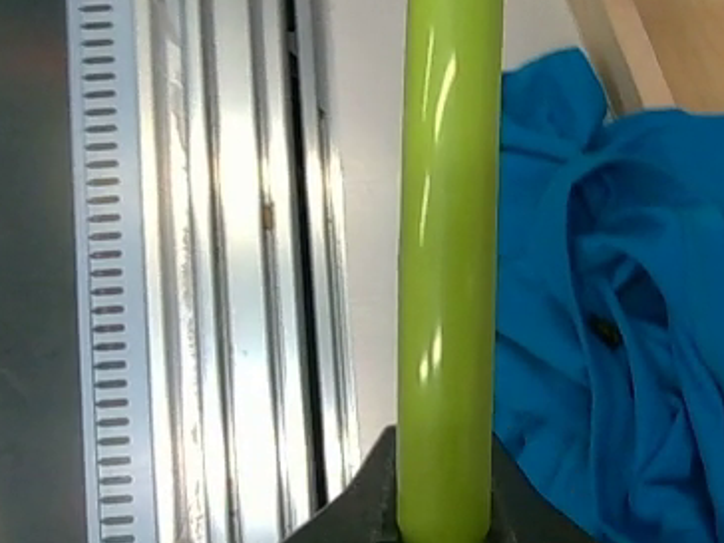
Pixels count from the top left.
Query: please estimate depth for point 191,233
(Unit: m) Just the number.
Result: 0.481
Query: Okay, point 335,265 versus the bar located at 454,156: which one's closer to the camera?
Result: bar located at 454,156
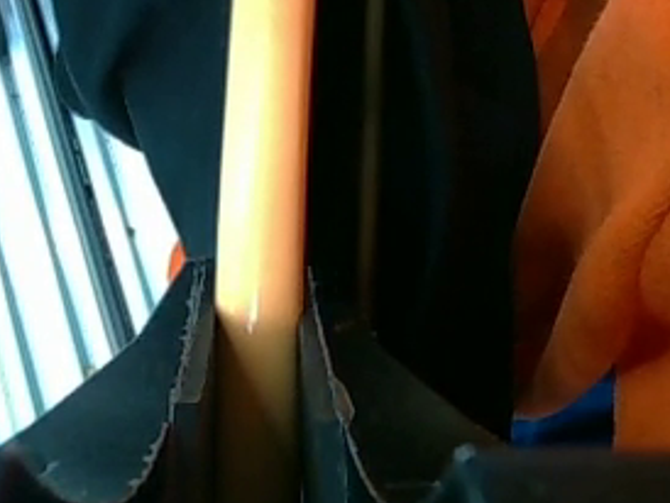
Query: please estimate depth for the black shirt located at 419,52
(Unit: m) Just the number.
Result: 0.165
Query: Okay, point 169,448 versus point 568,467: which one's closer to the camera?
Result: point 568,467
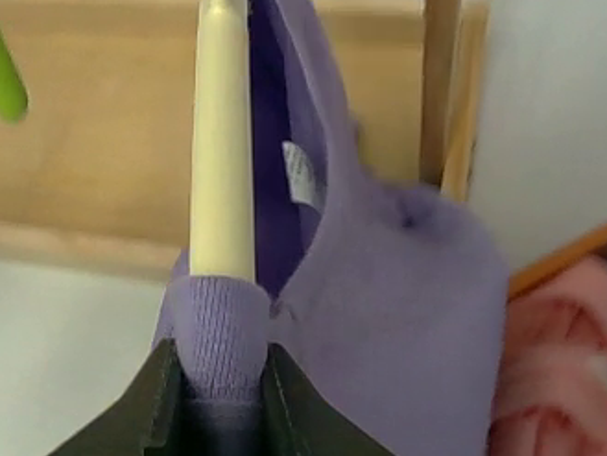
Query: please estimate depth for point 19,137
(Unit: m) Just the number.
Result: 0.630
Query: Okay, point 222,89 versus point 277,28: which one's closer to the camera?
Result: point 222,89
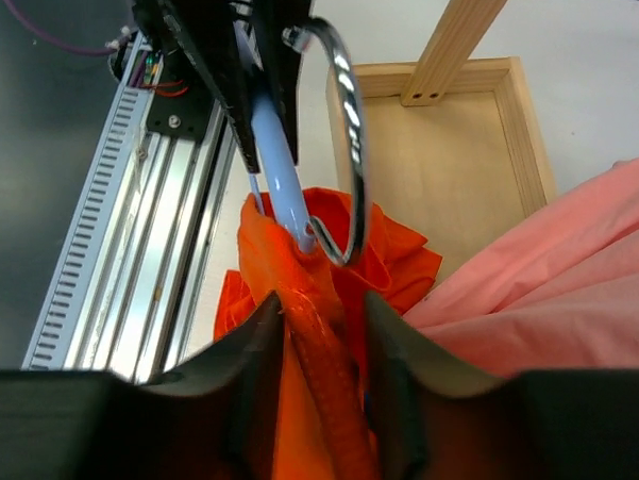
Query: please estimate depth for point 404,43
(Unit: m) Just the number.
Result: 0.565
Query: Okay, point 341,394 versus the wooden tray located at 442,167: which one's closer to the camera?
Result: point 341,394
